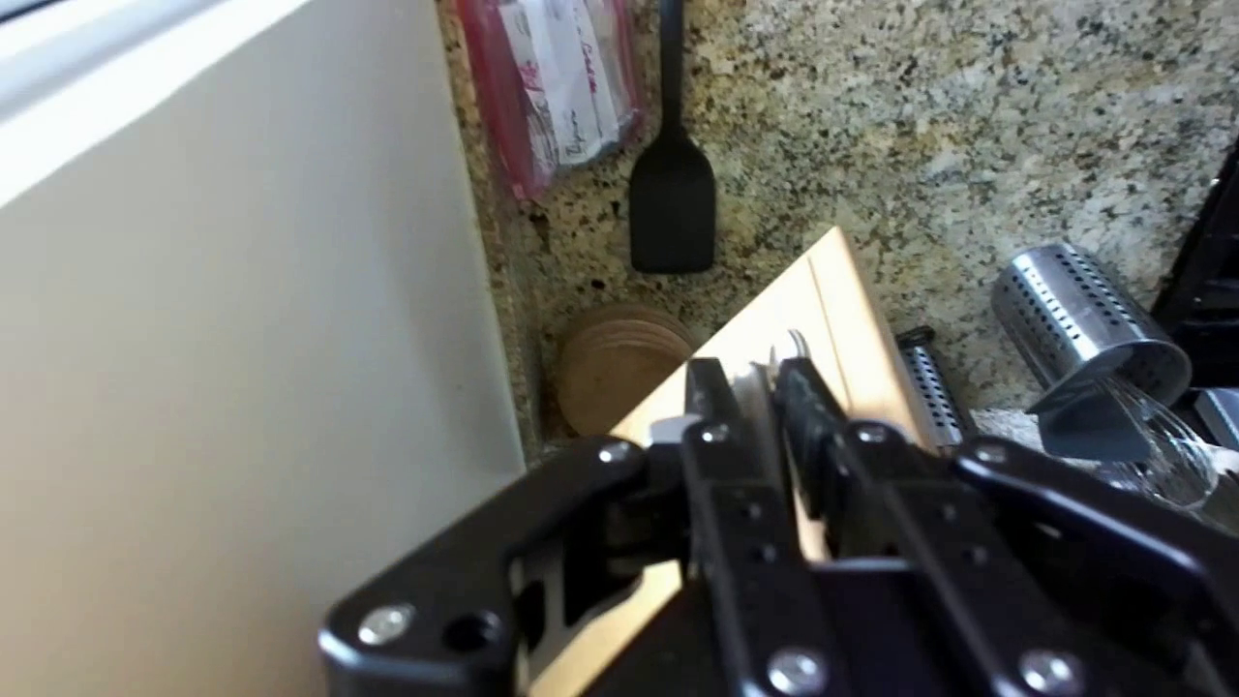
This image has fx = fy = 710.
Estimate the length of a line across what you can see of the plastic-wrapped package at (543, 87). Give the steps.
Actual span ≈ 15.6 cm
Endpoints: (479, 102), (633, 68)
Apparent span = √((633 − 479)² + (102 − 68)²) = 158 px
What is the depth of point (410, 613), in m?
0.085
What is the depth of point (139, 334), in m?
0.274
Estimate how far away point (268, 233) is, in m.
0.361
